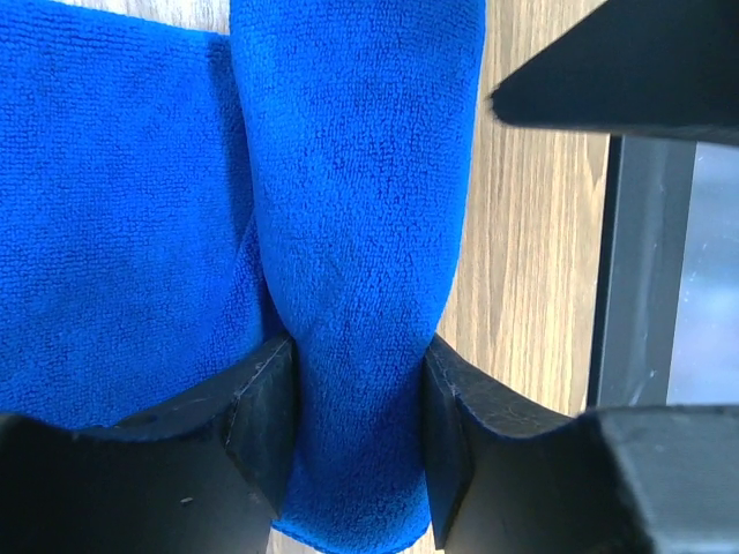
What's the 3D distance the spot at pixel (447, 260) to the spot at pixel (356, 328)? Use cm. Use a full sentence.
The actual distance between the spot at pixel (447, 260) and the spot at pixel (356, 328) is close to 3.0 cm.
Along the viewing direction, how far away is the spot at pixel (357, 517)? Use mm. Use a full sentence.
Looking through the camera, the spot at pixel (357, 517) is about 122 mm away.
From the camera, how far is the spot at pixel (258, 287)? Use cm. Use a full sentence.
The spot at pixel (258, 287) sits 13.9 cm from the camera.
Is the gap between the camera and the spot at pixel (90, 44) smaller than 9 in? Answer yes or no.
Yes
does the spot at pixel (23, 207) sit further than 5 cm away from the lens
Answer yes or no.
Yes
